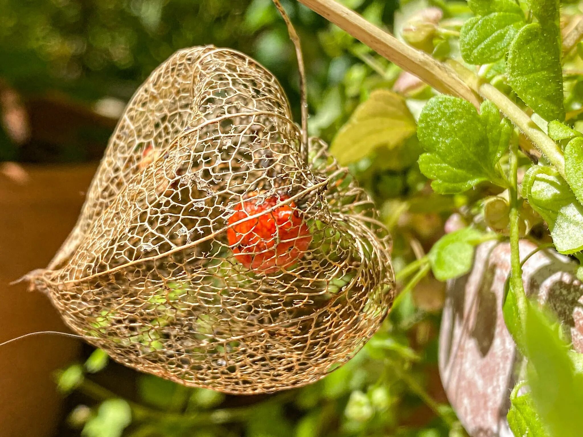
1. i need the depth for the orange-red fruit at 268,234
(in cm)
8.8 centimeters or so.
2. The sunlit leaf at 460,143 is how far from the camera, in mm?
It's roughly 82 millimeters from the lens.
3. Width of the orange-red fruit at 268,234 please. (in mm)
12 millimeters or so.
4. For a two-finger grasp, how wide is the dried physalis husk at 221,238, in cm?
Looks like 4.7 centimeters.
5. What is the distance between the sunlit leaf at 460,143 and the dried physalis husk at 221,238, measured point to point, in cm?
My estimate is 4.0 centimeters.
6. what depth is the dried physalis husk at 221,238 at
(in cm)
It's 10.0 centimeters away.
